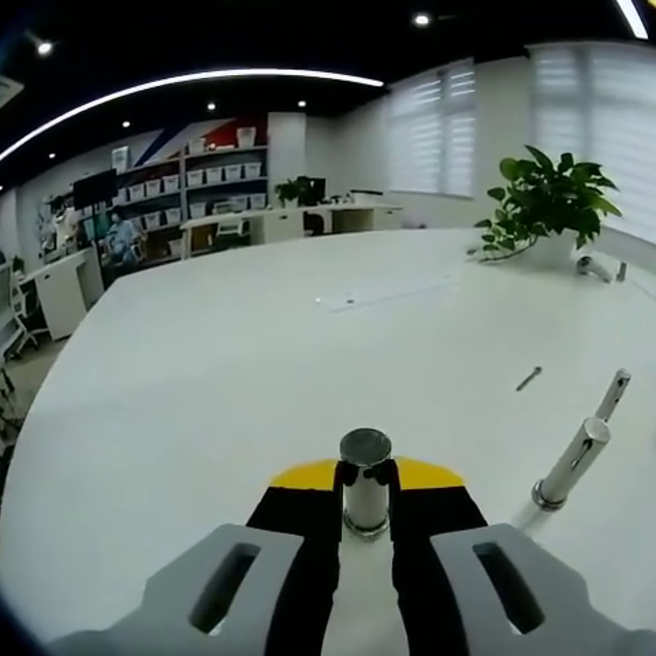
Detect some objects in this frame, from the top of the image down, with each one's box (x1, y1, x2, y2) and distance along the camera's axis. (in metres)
- white window blind: [388, 60, 476, 197]; 2.729 m
- white storage bin: [236, 127, 257, 148]; 3.676 m
- green potted plant: [476, 146, 622, 264]; 0.582 m
- white storage bin: [223, 164, 242, 182]; 3.859 m
- white storage bin: [205, 167, 223, 184]; 3.714 m
- white storage bin: [186, 169, 204, 187]; 3.570 m
- white storage bin: [249, 193, 266, 209]; 4.274 m
- white desk: [180, 204, 402, 260]; 2.509 m
- white storage bin: [165, 208, 182, 226]; 3.644 m
- white storage bin: [142, 212, 161, 230]; 3.492 m

